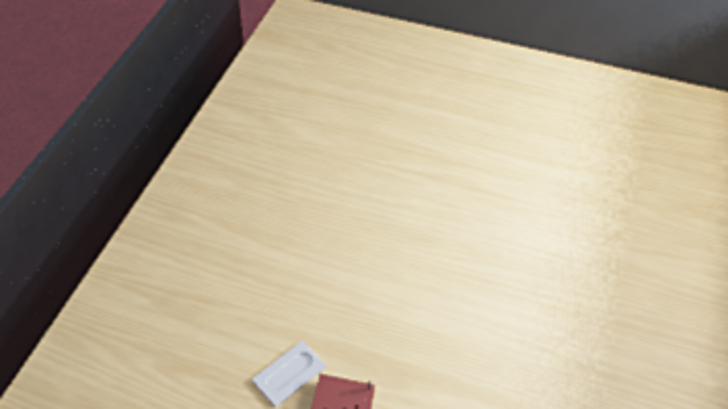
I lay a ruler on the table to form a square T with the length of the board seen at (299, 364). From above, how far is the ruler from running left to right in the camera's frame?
44 degrees

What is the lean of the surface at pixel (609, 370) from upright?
90 degrees

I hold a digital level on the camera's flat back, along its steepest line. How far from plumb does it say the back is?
50 degrees

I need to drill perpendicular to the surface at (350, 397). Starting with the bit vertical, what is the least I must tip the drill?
2 degrees

